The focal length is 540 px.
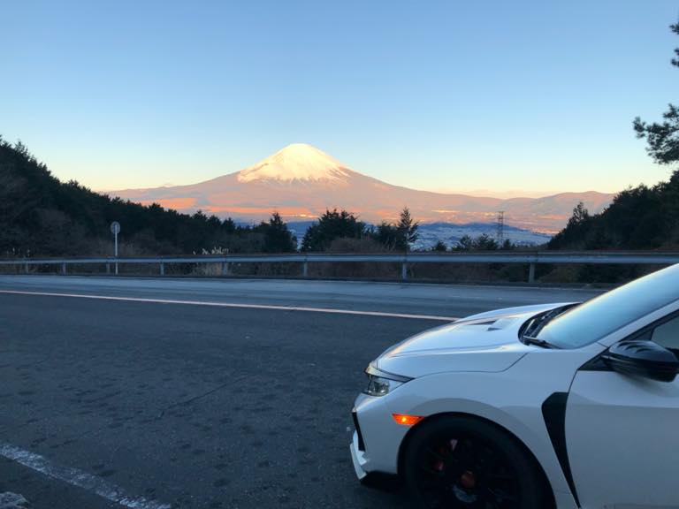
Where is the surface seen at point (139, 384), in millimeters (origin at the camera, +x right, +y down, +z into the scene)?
(-2054, 1338, 5504)

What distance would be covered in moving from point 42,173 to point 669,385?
6368cm

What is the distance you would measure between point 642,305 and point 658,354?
55 cm

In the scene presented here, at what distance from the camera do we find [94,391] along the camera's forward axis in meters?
5.35

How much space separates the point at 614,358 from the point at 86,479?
127 inches

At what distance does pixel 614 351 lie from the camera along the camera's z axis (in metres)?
2.36

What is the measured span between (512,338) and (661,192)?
30934 mm

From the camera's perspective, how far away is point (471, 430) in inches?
102

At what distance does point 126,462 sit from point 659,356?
335 cm

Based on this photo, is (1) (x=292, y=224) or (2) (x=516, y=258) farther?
(1) (x=292, y=224)

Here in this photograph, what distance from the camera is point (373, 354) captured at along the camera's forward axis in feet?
20.8

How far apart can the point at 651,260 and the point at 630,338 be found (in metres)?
11.7

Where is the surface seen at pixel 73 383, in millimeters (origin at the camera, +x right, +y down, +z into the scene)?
(-2778, 1354, 5609)

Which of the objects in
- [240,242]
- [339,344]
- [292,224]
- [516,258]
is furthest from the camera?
[292,224]

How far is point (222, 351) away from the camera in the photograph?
6840mm

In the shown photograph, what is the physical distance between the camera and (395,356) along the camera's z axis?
3.13 meters

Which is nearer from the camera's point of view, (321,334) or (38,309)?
(321,334)

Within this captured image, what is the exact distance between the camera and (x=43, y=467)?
3.67m

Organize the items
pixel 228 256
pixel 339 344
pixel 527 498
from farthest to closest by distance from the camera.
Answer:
pixel 228 256 → pixel 339 344 → pixel 527 498

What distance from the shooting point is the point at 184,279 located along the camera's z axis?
1916 cm

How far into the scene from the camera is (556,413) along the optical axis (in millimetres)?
2412

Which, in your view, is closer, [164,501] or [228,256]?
[164,501]

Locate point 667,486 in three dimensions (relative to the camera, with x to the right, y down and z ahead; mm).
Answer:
(1374, 971, 2244)
